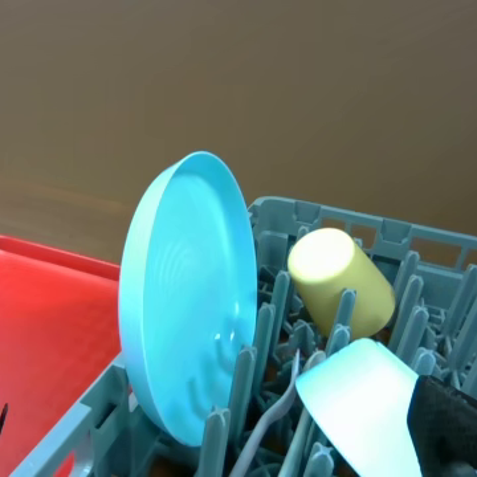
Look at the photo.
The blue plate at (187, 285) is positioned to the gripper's left.
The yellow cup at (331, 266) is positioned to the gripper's right.
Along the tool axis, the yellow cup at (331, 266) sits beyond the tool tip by 22 cm.
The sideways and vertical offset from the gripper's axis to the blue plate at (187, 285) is 1 cm left and 8 cm down.
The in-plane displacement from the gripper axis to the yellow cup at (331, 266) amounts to 10 cm right and 9 cm down.
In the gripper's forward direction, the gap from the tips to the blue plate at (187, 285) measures 19 cm.
